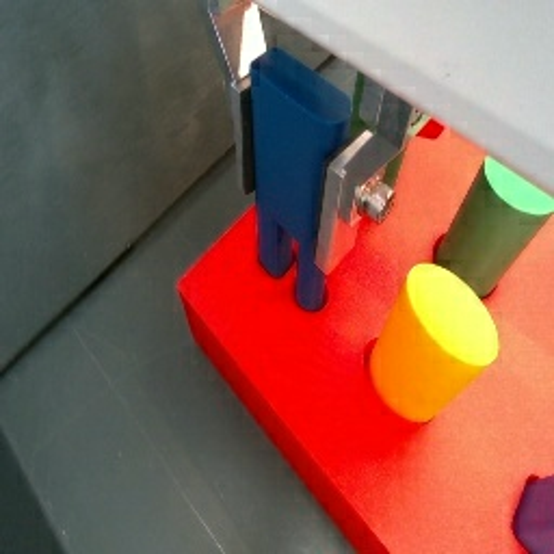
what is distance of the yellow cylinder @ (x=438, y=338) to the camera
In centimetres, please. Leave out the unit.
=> 11.8
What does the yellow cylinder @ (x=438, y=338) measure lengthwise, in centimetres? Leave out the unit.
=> 5.4
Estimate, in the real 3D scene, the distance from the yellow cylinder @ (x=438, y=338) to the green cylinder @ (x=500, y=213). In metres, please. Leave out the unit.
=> 0.065
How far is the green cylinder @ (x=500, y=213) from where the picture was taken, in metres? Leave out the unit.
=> 0.148
